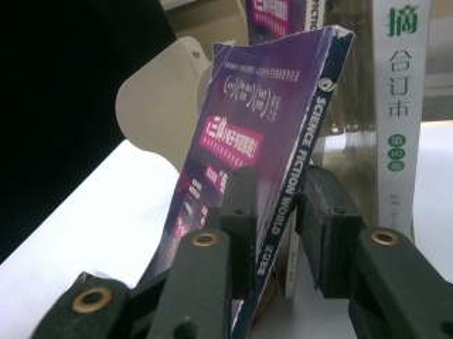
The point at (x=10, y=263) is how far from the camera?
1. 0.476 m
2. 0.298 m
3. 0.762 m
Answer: 1. 0.476 m
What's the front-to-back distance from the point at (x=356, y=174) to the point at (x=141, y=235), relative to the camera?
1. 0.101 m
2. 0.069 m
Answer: 1. 0.101 m
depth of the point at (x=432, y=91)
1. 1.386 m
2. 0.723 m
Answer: 1. 1.386 m
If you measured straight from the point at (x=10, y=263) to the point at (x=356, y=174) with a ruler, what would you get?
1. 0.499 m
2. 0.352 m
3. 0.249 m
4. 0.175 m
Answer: 1. 0.499 m
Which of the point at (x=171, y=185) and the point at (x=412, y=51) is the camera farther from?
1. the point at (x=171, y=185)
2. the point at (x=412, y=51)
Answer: 1. the point at (x=171, y=185)
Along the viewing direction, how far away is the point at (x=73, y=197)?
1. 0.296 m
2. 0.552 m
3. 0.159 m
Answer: 2. 0.552 m
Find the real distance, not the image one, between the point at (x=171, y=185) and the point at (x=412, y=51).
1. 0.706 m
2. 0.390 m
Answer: 2. 0.390 m
